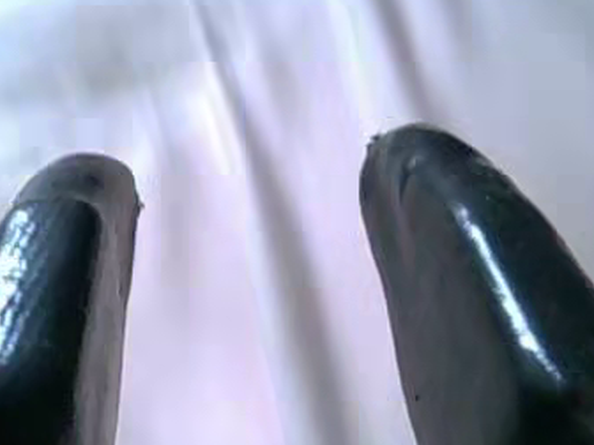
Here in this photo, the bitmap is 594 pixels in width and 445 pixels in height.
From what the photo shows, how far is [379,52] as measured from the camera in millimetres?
391

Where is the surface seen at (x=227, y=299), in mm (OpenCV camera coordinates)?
(-31, 34, 307)

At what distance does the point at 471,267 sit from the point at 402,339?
24 millimetres

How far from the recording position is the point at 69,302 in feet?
0.202

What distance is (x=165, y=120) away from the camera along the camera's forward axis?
1.297ft

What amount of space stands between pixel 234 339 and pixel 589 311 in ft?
0.786

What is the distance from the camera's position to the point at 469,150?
8.3cm

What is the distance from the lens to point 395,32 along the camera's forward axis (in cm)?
39.8

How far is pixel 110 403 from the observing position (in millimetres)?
73

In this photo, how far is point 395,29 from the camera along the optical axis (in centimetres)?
40.1

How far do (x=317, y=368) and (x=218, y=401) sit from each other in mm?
41

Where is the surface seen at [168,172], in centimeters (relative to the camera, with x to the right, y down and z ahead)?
(-6.7, -2.6, 36.7)

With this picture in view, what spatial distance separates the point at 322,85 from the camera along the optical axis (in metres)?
0.387

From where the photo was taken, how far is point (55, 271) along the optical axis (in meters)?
0.063

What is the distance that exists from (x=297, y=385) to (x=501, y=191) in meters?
0.211

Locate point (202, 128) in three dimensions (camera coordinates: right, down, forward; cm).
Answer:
(-5.2, -5.1, 38.6)

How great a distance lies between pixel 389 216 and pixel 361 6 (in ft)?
1.158
